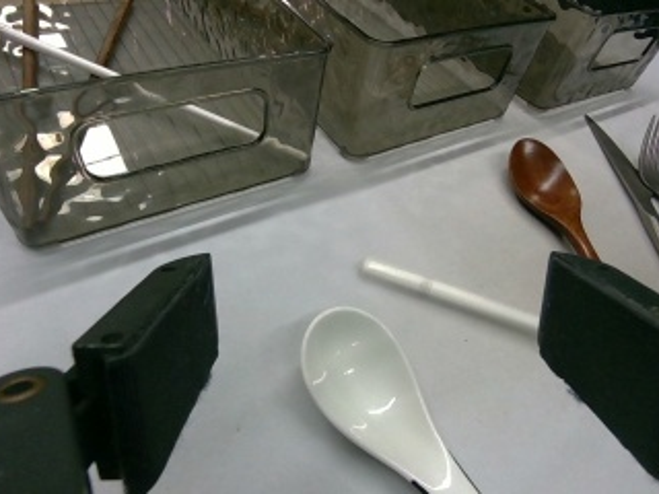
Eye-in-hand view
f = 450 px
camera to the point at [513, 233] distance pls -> Around 25.7 cm
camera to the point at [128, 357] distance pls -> Around 6.2 cm
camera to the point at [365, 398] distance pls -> Around 17.0 cm
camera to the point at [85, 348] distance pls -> Around 6.3 cm
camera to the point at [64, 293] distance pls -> Around 19.2 cm
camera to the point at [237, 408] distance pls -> Around 17.1 cm
